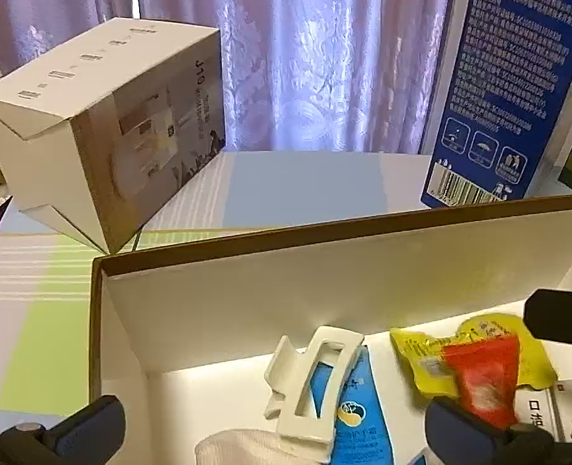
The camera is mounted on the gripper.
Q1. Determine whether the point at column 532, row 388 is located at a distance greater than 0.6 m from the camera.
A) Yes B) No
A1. B)

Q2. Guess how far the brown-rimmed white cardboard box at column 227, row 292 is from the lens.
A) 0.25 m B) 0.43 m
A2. A)

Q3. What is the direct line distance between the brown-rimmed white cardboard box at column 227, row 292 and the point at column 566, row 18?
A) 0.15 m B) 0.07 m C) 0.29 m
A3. C)

